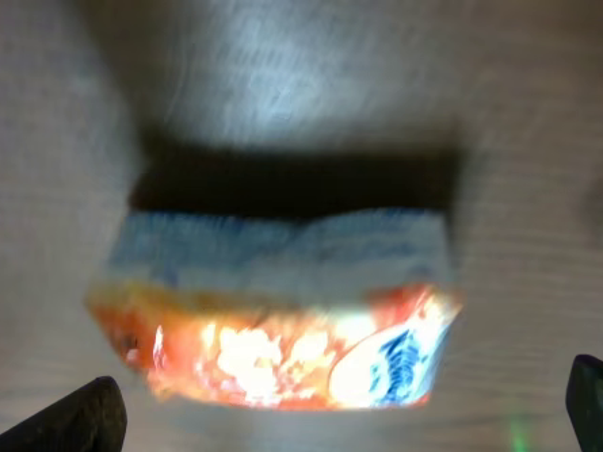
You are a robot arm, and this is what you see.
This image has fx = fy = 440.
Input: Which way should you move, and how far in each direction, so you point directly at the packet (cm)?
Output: left by 1.0 cm; up by 2.5 cm
